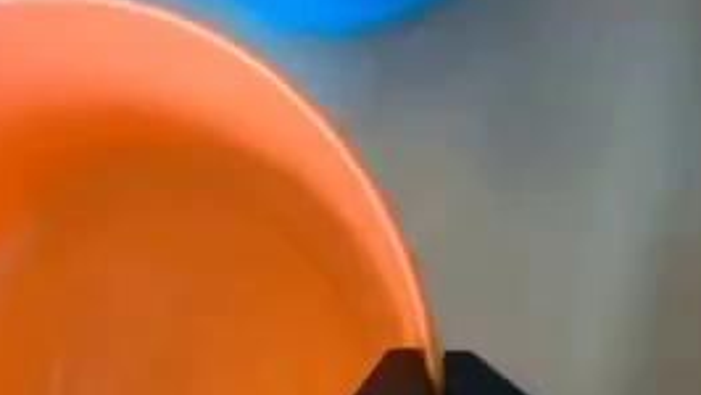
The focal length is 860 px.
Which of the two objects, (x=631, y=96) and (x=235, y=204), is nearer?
(x=235, y=204)

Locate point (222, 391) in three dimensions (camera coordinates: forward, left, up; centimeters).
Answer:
(13.7, 2.1, -3.1)

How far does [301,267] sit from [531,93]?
0.288ft

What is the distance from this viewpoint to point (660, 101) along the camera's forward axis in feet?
0.633

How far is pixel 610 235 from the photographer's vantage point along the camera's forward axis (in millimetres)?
187

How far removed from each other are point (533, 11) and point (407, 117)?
0.039m

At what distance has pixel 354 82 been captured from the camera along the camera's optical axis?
0.209 meters

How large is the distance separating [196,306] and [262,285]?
0.46 inches

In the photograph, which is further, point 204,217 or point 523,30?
point 523,30

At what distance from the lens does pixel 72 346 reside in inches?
5.60

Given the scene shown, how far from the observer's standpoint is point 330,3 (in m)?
0.186

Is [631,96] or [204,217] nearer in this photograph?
[204,217]

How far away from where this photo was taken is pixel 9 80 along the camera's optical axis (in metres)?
0.124

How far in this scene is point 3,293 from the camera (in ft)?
0.471

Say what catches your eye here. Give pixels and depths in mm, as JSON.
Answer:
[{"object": "orange mini bowl", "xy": [32, 338], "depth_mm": 143}]

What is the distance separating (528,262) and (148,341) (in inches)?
3.47

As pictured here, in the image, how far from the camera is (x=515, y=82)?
0.201 m

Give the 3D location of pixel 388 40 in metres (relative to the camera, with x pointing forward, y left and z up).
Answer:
(0.210, -0.009, 0.038)
